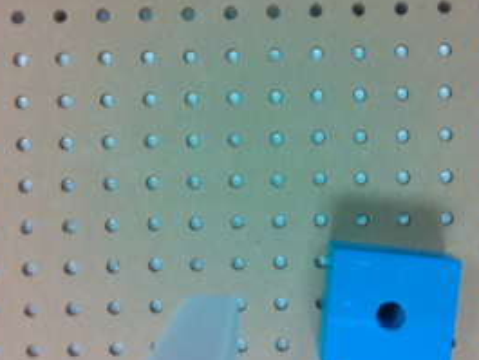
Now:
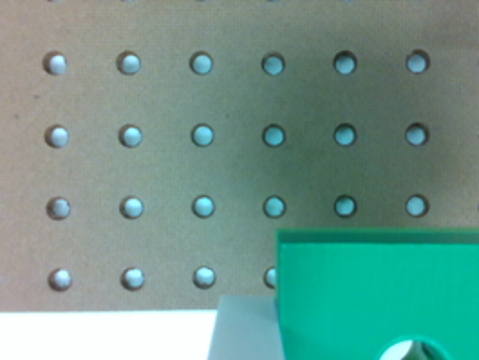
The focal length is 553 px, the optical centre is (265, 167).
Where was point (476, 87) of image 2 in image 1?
out of view
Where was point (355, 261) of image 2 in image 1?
out of view
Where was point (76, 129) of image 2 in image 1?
out of view
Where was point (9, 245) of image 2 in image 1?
out of view
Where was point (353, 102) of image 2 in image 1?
out of view
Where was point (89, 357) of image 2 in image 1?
out of view
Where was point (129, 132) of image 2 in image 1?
out of view
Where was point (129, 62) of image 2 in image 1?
out of view
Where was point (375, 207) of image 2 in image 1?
out of view
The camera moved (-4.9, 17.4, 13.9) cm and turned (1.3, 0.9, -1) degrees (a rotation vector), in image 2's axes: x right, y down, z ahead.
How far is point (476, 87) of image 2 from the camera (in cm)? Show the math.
Match in image 1: out of view, so can't triangulate
Estimated depth ≈ 19.1 cm
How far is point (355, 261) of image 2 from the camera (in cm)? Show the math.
Match in image 1: out of view, so can't triangulate
Estimated depth ≈ 11.9 cm
